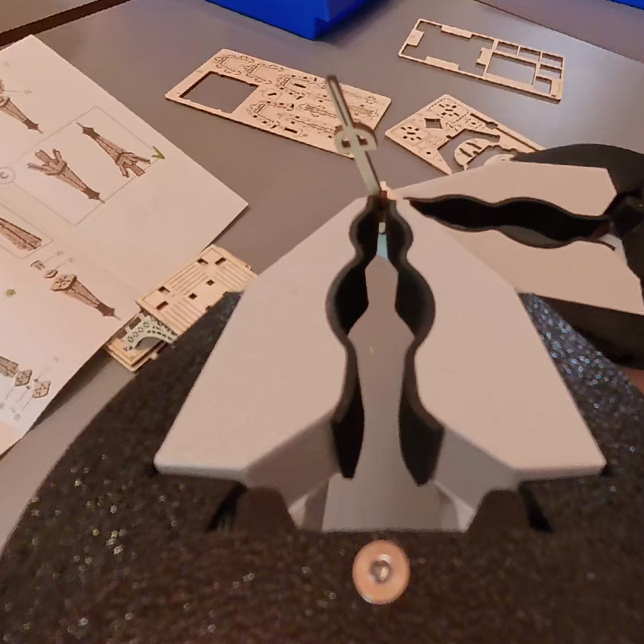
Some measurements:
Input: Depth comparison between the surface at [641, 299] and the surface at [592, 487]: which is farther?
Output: The surface at [641, 299]
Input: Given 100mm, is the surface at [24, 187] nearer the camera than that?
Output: No
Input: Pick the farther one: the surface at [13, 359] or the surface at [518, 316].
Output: The surface at [13, 359]
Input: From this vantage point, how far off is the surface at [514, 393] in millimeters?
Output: 74mm
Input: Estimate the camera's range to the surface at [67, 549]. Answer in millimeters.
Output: 65mm
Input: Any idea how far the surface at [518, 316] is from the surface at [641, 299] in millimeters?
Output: 87mm
